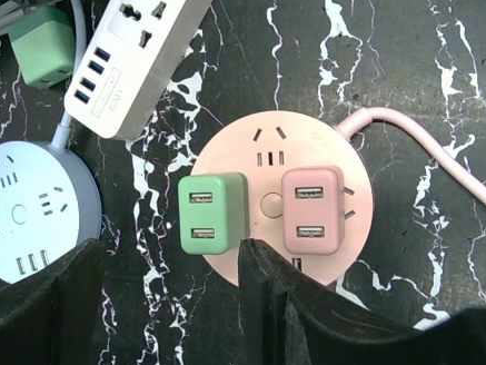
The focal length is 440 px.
In the camera image, which side of the pink cube at (x=318, y=208) is the hand on: right or left?
left
quick one: does the pink cube at (x=318, y=208) move right or left to get to the green cube at (x=212, y=214)?
left
